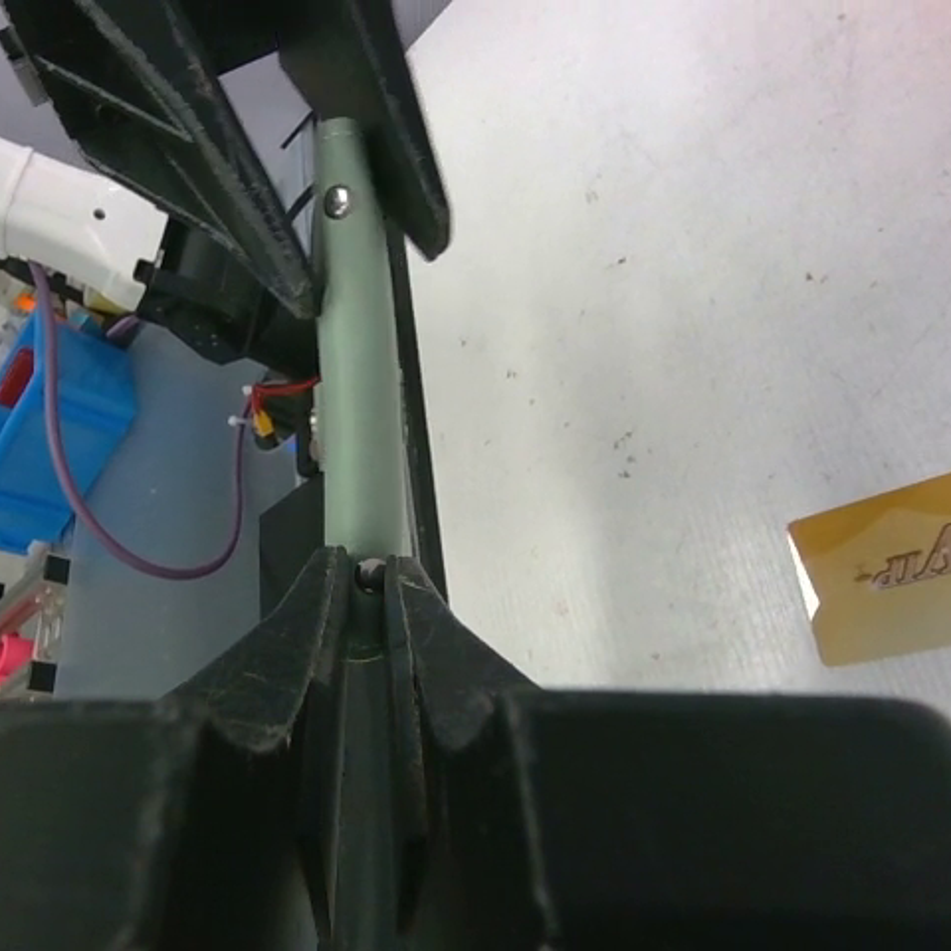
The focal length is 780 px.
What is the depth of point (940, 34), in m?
0.30
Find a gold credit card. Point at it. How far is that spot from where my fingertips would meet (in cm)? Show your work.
Where the fingertips would meet: at (366, 571), depth: about 14.9 cm
Gold credit card: at (908, 569), depth: about 25.3 cm
Ahead = object depth - fingertip depth = 25.3 - 14.9 = 10.4 cm
Right of the fingertips: about 17.5 cm
Down from the fingertips: about 1.3 cm
Distance = sqrt(ahead^2 + right^2 + down^2) = sqrt(10.4^2 + 17.5^2 + 1.3^2) = 20.4 cm
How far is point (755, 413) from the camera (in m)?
0.31
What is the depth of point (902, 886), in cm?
2.9
